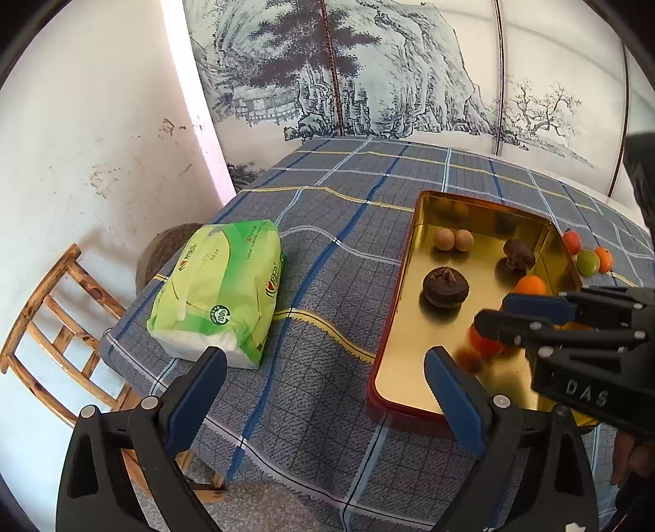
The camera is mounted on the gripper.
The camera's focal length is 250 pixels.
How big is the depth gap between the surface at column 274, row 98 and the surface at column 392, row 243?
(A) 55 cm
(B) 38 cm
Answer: (B) 38 cm
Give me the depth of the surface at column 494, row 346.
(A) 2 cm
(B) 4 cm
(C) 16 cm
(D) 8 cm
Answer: (C) 16 cm
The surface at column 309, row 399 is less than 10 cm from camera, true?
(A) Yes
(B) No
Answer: (B) No
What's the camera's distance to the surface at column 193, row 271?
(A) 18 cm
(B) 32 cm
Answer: (A) 18 cm
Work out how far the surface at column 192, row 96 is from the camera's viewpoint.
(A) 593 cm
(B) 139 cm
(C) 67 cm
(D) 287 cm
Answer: (C) 67 cm
